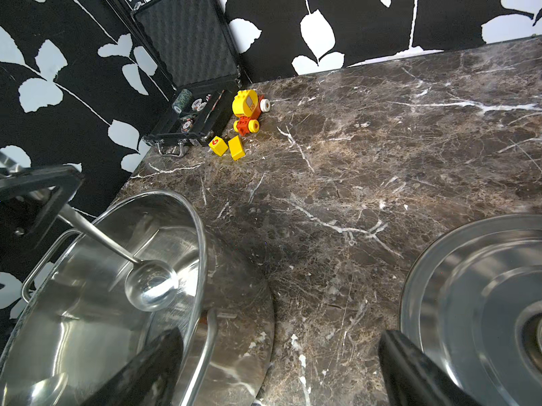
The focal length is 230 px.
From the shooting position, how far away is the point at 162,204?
0.271 meters

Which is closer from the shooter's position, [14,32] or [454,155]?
[454,155]

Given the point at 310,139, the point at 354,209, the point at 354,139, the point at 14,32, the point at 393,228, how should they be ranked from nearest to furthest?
the point at 393,228, the point at 354,209, the point at 354,139, the point at 310,139, the point at 14,32

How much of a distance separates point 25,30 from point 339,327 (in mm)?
827

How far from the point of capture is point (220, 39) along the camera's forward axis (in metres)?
0.578

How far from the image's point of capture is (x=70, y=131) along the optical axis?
0.599 metres

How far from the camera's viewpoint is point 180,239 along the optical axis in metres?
0.314

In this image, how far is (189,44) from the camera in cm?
62.9

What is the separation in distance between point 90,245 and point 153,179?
36.4 cm

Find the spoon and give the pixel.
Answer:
[110, 242]

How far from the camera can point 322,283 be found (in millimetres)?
302

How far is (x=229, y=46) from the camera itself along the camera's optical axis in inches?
22.88

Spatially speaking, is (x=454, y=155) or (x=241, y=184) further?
(x=241, y=184)

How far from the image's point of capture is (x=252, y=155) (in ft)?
1.634

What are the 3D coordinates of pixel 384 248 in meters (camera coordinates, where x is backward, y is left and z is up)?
(-0.293, -0.149, -0.057)

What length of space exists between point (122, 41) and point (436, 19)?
2.528 feet

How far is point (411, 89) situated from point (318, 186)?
0.242 m

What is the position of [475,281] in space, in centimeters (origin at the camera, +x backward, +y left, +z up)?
(-23.5, -22.0, -7.9)
